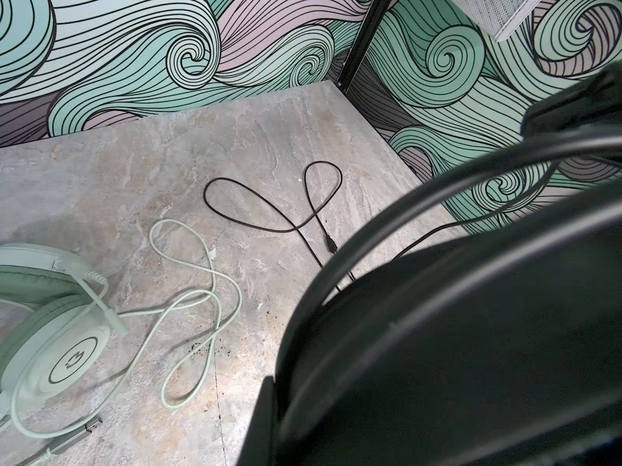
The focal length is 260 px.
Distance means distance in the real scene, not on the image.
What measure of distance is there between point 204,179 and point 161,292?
0.213m

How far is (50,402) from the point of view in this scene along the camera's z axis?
0.264m

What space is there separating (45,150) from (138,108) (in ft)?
0.576

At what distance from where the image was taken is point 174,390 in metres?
0.317

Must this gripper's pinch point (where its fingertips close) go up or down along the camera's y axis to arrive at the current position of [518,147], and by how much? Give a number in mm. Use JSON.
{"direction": "up", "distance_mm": 72}

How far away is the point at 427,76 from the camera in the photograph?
69.5cm

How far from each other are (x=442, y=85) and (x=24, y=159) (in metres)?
0.858

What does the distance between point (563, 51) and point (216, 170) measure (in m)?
0.663

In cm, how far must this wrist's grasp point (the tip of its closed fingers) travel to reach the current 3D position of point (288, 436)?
3.4

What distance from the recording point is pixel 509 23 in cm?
49.6

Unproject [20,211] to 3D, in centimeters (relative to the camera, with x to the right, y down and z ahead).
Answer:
(-42.9, -3.1, 33.8)

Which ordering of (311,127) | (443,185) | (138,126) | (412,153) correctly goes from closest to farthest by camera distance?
(443,185), (138,126), (311,127), (412,153)

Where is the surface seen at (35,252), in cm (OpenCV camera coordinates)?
(-29.4, 2.0, 24.5)

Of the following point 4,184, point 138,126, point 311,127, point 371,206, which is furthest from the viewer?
point 311,127

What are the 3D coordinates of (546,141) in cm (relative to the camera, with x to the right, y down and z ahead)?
(5.4, -2.0, 6.8)

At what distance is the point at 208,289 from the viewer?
391 mm

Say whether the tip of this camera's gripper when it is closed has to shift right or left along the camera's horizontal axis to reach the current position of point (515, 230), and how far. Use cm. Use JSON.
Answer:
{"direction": "right", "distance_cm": 4.8}

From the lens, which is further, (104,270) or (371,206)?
(371,206)

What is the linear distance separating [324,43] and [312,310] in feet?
2.589

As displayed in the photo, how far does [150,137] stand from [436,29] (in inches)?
26.33

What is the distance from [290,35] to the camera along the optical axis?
0.616 meters

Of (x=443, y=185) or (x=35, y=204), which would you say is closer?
(x=443, y=185)

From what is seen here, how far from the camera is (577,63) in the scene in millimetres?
530

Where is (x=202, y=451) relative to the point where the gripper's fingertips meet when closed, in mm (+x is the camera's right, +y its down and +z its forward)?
(-121, 198, 209)

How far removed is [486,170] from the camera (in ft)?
0.226

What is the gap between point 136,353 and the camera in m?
0.318

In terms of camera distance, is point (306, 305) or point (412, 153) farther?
point (412, 153)
